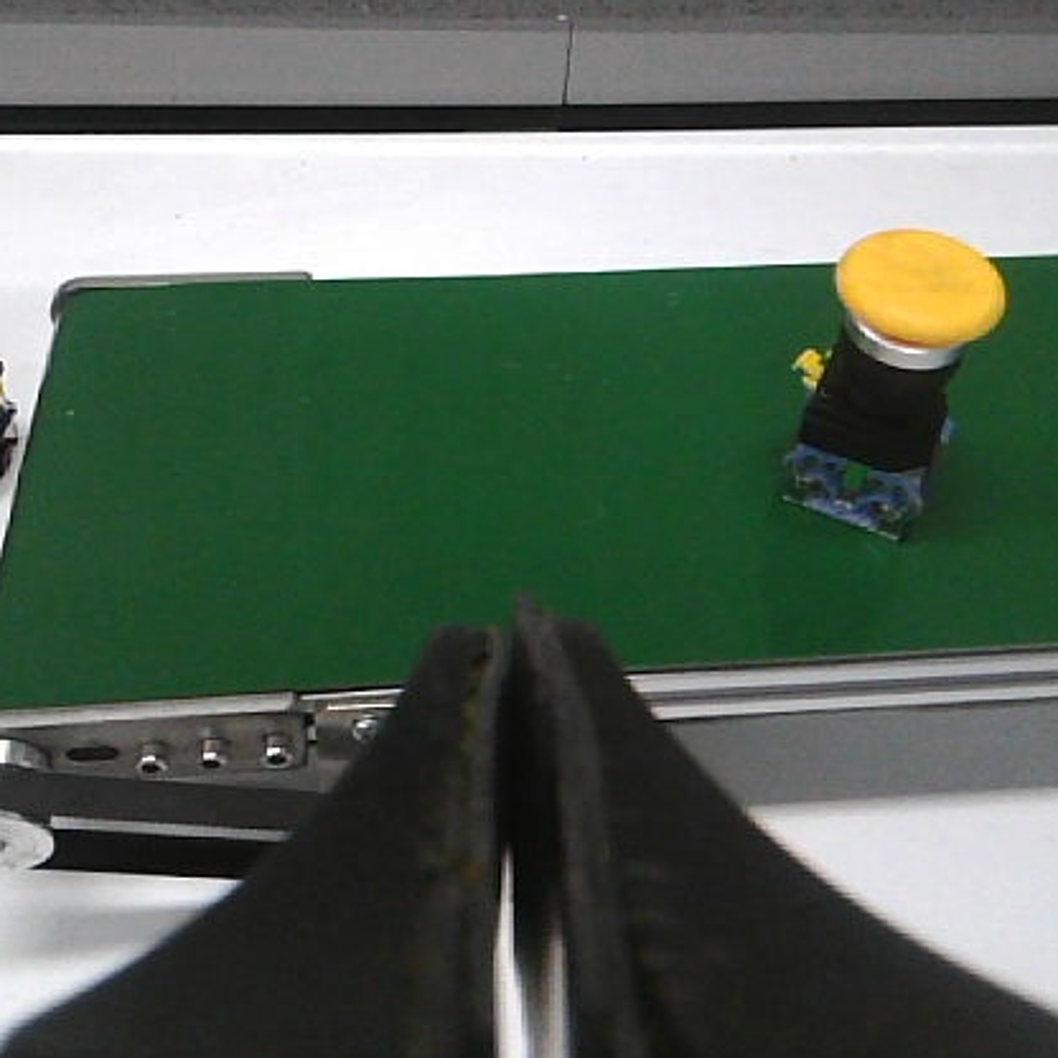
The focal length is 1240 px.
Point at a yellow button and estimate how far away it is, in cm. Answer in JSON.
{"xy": [927, 291], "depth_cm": 29.6}
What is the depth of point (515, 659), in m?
0.116
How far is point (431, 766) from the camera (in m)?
0.088
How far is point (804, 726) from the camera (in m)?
0.320
